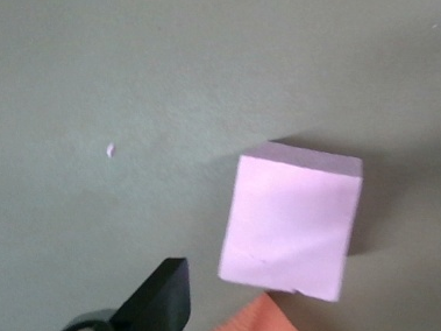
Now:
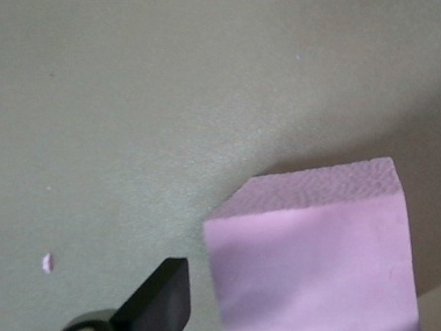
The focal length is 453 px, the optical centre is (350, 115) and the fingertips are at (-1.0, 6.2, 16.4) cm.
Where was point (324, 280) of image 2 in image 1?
[298, 213]
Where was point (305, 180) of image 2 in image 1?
[303, 153]
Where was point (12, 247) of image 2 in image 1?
[90, 131]
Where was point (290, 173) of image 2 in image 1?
[293, 146]
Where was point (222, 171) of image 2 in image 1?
[249, 130]
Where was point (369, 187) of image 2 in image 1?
[342, 169]
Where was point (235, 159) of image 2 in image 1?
[259, 125]
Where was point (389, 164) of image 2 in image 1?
[358, 162]
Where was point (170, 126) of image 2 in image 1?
[223, 88]
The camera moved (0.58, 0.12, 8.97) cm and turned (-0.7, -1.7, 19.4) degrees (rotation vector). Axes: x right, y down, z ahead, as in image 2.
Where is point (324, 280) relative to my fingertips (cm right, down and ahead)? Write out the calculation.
In image 1: (298, 213)
Lens distortion: small
With the camera's turn undone = (298, 213) rotated by (0.7, 1.7, -19.4) degrees = (346, 217)
Parallax in y = 217 - 280 = -63 px
Pixels from centre = 217 - 115 = 102 px
Depth = (focal length · move down - pixels from centre · move ahead) / parallax = (453 · 0.12 - 102 · 8.97) / (-63) = (54.36 - 914.94) / (-63) = -860.58 / (-63) = 13.7 cm
Right of the camera = (x - centre x) · depth / focal length = (324 - 350) · 13.7 / 453 = -0.8 cm
Down from the camera = (y - centre y) · depth / focal length = (280 - 115) · 13.7 / 453 = 5.0 cm
Offset = (right, down, depth) - fingertips = (-0.8, 5.0, 13.7) - (-1.0, 6.2, 16.4) = (0.2, -1.2, -2.7) cm
Between the fingers? maybe
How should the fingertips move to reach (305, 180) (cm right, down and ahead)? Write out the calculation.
In image 1: (303, 153)
Lens distortion: small
With the camera's turn undone = (303, 153) rotated by (0.7, 1.7, -19.4) degrees = (331, 159)
Parallax in x = 331 - 305 = 26 px
Pixels from centre = 331 - 350 = -19 px
Depth = (focal length · move right - pixels from centre · move ahead) / parallax = (453 · 0.58 - (-19) · 8.97) / 26 = (262.74 - (-170.43)) / 26 = 433.17 / 26 = 16.7 cm
Right of the camera = (x - centre x) · depth / focal length = (305 - 350) · 16.7 / 453 = -1.7 cm
Down from the camera = (y - centre y) · depth / focal length = (180 - 115) · 16.7 / 453 = 2.4 cm
Offset = (right, down, depth) - fingertips = (-1.7, 2.4, 16.7) - (-1.0, 6.2, 16.4) = (-0.7, -3.8, 0.3) cm
Between the fingers? no
